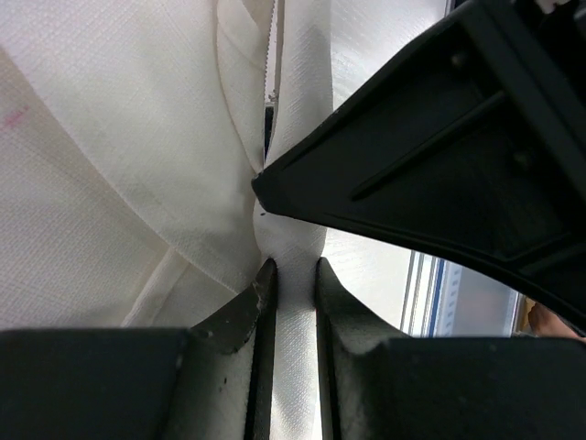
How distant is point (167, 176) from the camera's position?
11.5cm

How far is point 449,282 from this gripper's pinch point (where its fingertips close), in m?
0.257

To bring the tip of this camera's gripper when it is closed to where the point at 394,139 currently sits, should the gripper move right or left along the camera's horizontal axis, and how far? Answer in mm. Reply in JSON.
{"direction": "right", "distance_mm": 29}

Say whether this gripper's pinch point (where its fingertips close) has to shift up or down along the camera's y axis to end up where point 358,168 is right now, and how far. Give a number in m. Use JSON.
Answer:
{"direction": "up", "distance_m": 0.035}

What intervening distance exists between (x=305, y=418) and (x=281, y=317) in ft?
0.181

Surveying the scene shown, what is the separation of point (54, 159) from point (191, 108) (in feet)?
0.146

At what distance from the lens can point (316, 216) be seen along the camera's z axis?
0.381 feet

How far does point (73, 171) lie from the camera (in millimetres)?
95

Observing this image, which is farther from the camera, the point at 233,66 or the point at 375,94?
the point at 233,66

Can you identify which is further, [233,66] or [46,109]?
[233,66]

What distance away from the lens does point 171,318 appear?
0.408 feet

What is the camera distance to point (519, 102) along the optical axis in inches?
3.09

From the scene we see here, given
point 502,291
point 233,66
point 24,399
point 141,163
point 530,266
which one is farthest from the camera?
point 502,291

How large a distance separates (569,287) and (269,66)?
121 millimetres

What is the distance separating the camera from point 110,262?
4.16 inches

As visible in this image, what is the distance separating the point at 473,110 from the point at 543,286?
0.148 feet

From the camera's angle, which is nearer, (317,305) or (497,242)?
(497,242)

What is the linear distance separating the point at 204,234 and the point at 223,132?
0.037m

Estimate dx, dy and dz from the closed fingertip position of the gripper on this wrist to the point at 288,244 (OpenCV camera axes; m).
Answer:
(-0.002, -0.010, -0.008)

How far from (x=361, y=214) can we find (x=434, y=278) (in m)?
0.245

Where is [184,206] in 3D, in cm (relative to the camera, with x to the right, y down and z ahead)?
(-3.9, -0.5, 12.2)

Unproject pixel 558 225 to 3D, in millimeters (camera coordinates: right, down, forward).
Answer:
(64, 1, 87)

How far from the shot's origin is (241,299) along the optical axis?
0.332 ft

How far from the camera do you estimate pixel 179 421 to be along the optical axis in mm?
37

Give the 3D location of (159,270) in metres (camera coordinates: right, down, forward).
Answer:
(-0.046, 0.016, 0.118)

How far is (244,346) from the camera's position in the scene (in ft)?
0.220

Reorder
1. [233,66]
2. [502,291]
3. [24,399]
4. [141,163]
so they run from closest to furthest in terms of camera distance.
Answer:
[24,399]
[141,163]
[233,66]
[502,291]
